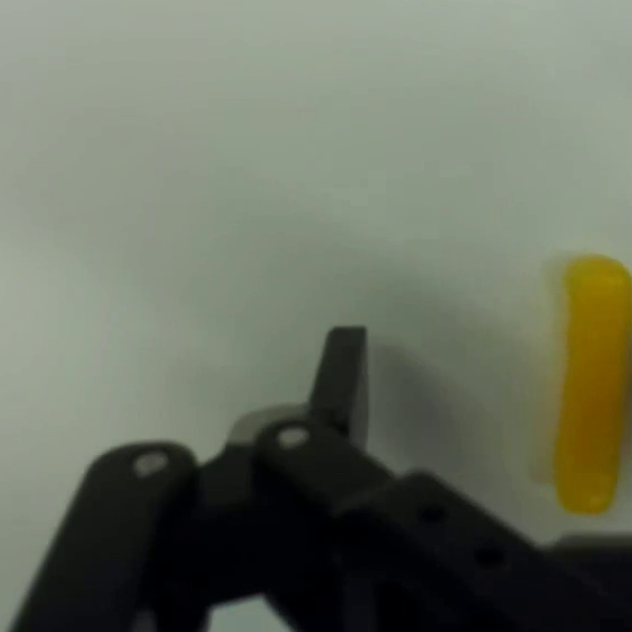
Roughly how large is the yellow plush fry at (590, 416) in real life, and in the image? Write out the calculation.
Real size ≈ 5.3 cm
Edge pixels: (584, 512), (602, 256)
Apparent size = sqrt((602 - 584)^2 + (512 - 256)^2) = 257 px
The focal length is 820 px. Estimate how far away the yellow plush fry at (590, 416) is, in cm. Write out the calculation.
Depth = focal length * real size / apparent size = 820 * 5.3 / 257 = 16.9 cm
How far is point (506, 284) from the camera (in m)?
0.170
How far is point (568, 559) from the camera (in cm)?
9.1
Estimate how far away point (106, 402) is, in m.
0.176
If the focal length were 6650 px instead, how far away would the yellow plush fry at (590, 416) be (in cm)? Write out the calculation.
Depth = focal length * real size / apparent size = 6650 * 5.3 / 257 = 137.1 cm
